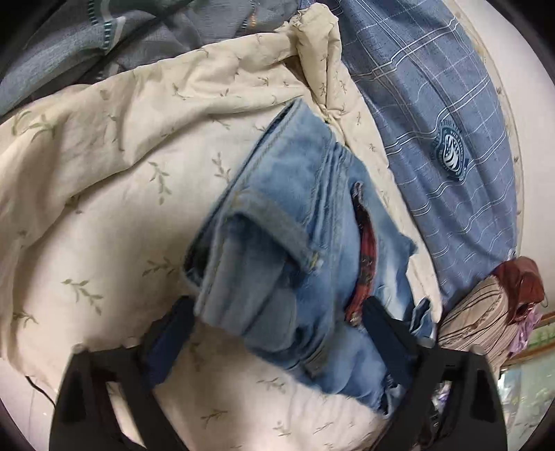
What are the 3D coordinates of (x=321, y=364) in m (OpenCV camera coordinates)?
(0.026, 0.073, 0.107)

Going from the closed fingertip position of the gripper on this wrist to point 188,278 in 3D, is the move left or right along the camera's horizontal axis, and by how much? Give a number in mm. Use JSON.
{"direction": "left", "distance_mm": 47}

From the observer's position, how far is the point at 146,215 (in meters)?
0.101

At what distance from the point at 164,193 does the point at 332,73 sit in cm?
28.3

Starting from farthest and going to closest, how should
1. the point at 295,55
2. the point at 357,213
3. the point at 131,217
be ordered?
the point at 295,55 > the point at 357,213 > the point at 131,217

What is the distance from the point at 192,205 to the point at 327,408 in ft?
0.718

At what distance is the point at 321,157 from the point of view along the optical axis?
13.0 cm

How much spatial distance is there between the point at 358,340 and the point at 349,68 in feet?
1.335

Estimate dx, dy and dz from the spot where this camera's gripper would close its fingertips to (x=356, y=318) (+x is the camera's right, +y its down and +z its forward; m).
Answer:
(0.058, 0.023, 0.008)

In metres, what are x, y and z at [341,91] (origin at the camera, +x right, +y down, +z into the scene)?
(0.105, -0.240, 0.276)

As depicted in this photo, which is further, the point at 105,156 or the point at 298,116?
the point at 298,116

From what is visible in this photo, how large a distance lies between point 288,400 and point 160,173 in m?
0.182

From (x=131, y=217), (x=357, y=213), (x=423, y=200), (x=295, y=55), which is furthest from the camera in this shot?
(x=423, y=200)

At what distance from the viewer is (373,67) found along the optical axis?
9.62 inches

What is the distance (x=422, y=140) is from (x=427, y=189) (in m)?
0.118

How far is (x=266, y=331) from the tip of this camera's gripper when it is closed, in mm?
52

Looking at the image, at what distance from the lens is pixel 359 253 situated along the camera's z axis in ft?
0.488

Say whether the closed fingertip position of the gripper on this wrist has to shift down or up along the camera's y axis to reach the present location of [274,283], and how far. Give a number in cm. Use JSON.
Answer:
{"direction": "up", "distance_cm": 1.8}

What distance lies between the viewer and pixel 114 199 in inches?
3.48

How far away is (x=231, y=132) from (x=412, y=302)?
1.199ft

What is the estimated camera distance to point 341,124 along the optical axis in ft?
0.970

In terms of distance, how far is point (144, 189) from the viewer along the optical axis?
0.333 ft

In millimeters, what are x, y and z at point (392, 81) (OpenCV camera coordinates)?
(199, -269, 250)

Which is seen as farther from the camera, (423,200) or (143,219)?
(423,200)

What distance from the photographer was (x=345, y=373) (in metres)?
0.124

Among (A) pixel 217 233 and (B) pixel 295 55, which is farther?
(B) pixel 295 55

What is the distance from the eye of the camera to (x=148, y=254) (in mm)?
98
